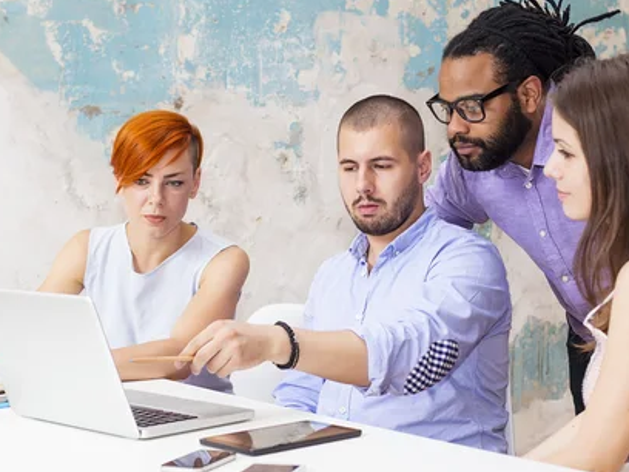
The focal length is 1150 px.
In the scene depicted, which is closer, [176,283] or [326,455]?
[326,455]

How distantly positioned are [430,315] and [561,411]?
237cm

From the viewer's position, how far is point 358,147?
2.48 meters

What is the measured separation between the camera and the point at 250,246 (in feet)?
12.6

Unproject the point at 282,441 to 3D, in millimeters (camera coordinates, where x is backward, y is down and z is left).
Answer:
(-1652, 295, 45)

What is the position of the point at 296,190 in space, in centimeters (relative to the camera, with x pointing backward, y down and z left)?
(-390, -15, 6)

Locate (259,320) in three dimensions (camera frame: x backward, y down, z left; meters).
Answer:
(-2.72, 0.20, 0.13)

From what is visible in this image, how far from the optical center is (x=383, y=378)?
6.85ft

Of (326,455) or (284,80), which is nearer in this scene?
(326,455)

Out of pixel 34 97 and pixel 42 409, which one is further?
pixel 34 97

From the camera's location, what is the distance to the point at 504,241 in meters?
4.23

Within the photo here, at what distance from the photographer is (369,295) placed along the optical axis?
2455 millimetres

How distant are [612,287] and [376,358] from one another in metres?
0.46

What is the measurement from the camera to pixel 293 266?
3920mm

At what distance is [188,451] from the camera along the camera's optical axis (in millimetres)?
1660

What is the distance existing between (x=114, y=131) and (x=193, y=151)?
85cm

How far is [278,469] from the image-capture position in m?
1.47

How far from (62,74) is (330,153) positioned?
94 centimetres

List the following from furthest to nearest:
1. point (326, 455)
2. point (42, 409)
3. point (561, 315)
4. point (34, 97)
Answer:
point (561, 315) → point (34, 97) → point (42, 409) → point (326, 455)

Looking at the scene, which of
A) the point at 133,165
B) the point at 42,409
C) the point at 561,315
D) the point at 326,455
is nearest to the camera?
the point at 326,455

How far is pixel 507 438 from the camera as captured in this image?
7.93 ft

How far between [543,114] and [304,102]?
4.16 ft

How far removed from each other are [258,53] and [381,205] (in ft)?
5.01
